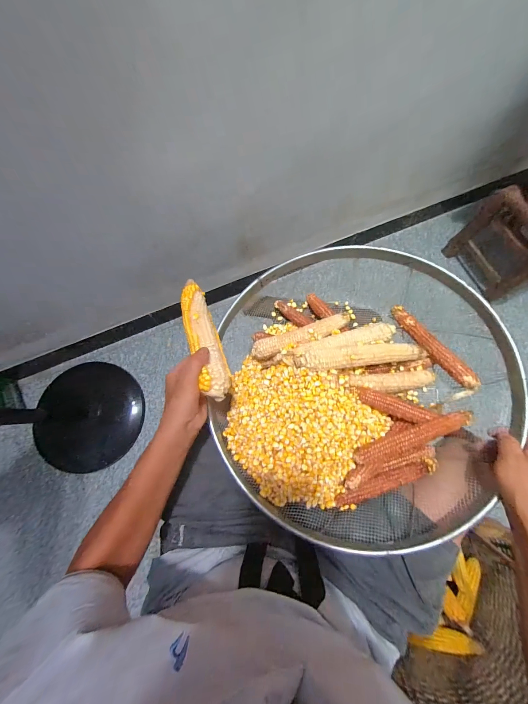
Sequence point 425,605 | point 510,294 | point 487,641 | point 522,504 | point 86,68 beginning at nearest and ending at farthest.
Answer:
point 522,504 → point 425,605 → point 86,68 → point 487,641 → point 510,294

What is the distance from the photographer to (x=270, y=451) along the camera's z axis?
0.459 meters

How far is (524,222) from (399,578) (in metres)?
0.955

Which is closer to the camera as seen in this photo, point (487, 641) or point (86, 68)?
point (86, 68)

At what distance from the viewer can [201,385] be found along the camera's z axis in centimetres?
38.6

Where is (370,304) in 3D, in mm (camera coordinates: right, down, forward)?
(404, -179, 1031)

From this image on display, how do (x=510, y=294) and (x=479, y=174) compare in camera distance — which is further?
(x=510, y=294)

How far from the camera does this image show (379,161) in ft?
2.602

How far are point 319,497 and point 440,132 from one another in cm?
99.0

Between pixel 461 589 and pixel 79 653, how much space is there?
0.885 metres

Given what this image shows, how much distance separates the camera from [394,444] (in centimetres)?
43.9

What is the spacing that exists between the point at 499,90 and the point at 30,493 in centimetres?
166.7

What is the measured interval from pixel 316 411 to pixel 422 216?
0.968 metres

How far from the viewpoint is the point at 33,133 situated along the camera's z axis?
0.531 meters

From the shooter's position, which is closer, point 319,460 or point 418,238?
point 319,460

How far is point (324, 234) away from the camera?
2.969 feet

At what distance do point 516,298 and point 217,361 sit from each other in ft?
3.797

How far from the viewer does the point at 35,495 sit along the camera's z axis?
798 mm

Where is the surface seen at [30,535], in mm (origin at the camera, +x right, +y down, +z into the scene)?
(-654, 514, 761)

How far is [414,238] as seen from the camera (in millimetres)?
1090

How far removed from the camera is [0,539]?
0.745 metres

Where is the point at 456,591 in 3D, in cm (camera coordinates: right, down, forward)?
(48.3, 60.3, 68.3)

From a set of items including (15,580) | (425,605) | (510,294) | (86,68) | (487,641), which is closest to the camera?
(425,605)
